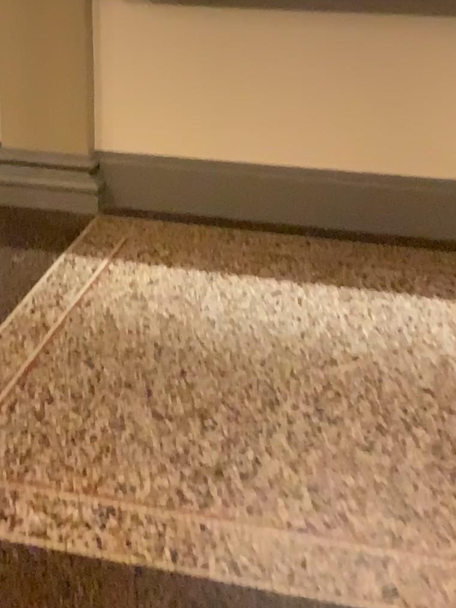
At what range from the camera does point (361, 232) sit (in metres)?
3.86

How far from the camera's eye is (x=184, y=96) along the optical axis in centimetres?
385

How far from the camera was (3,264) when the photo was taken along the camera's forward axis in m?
3.40

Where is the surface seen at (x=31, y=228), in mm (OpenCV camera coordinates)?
(-777, -298, 3746)

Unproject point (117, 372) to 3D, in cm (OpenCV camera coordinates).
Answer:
(-32, 19, 277)

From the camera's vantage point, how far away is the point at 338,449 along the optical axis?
8.17 ft

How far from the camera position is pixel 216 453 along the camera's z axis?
2447mm

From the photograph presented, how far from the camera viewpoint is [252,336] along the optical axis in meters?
3.01

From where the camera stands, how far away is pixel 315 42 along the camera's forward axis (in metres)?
3.67

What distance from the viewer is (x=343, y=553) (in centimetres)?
215

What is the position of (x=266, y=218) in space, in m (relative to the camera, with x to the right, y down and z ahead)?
(0.16, -0.35, 3.93)

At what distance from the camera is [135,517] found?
2224 millimetres

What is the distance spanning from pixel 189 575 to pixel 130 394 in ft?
2.30
